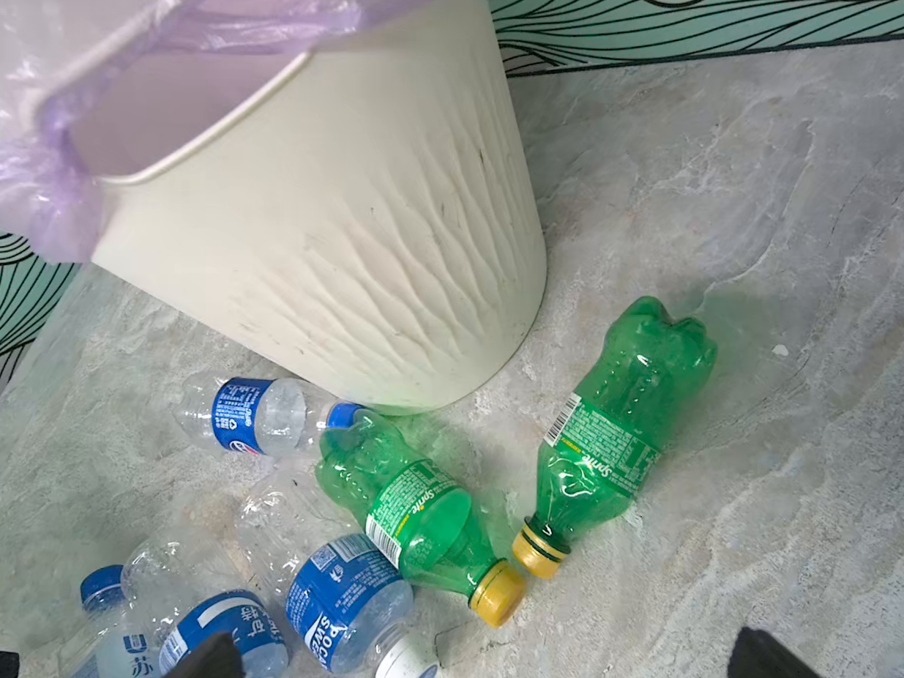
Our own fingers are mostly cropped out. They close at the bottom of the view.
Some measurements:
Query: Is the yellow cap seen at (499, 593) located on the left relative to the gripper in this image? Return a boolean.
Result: false
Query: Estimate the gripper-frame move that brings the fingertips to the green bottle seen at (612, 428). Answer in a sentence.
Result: Shift 7.2 cm to the right, 5.5 cm down and 16.3 cm forward.
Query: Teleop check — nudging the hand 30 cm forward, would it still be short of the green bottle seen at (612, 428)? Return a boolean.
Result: false
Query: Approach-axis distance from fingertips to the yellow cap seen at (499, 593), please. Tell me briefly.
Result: It's 12.7 cm.
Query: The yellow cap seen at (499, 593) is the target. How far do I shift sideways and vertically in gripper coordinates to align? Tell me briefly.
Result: Move 1.1 cm to the right and 12.9 cm down.
